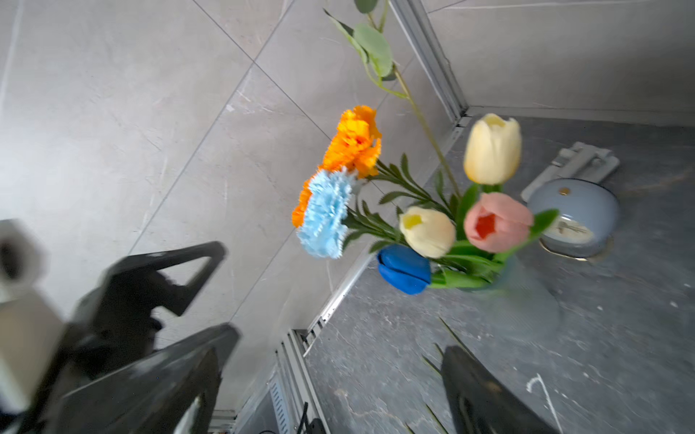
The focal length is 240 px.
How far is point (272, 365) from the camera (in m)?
0.68
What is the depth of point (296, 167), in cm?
52.6
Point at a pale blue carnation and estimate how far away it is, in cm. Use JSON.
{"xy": [322, 232], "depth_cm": 17.8}
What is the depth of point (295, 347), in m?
0.65
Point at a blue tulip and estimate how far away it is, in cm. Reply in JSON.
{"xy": [404, 267], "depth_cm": 17.8}
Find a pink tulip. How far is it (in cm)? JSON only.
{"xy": [498, 222], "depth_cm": 13.7}
